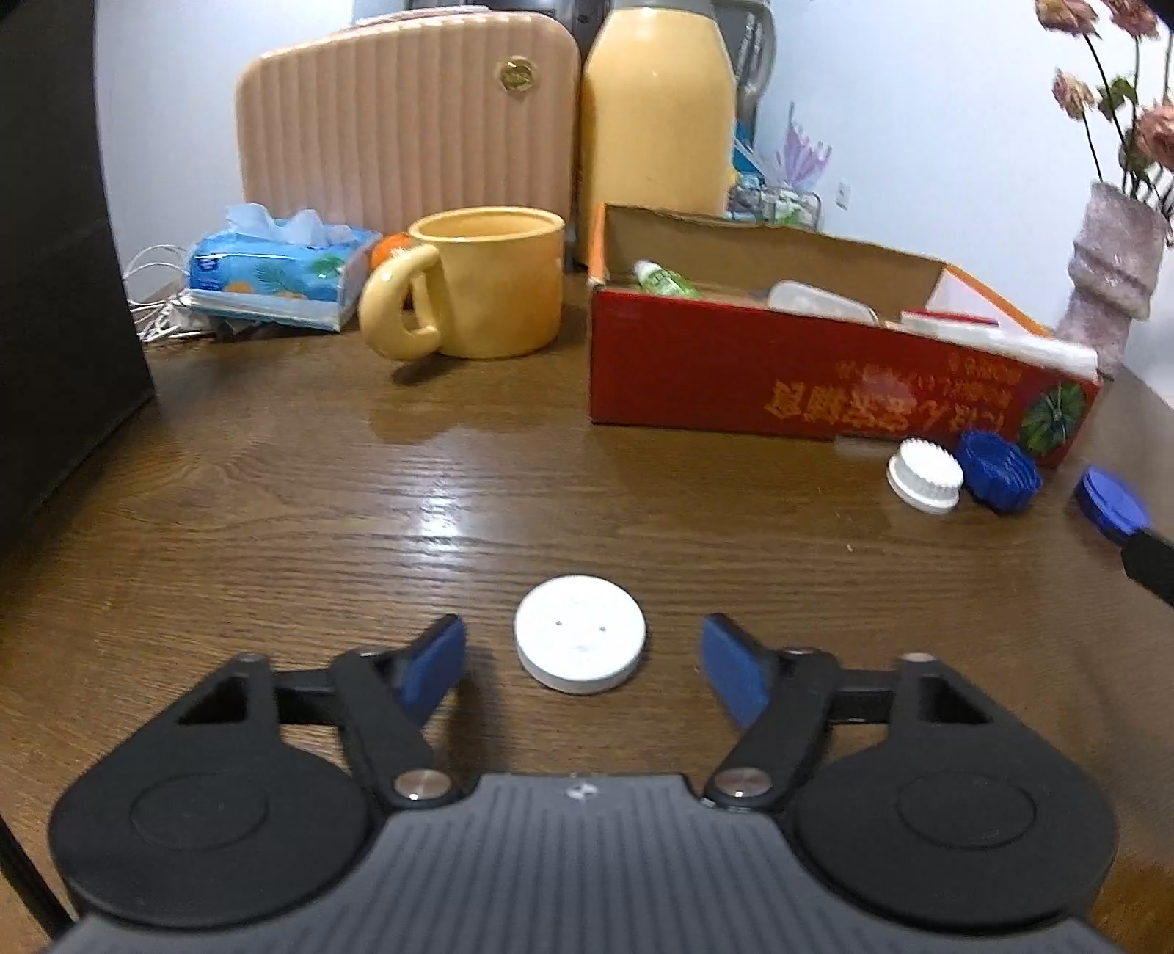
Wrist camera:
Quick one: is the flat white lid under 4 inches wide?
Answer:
Yes.
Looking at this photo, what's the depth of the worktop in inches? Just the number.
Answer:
9
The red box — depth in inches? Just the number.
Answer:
9
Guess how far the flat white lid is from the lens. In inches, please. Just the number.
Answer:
6
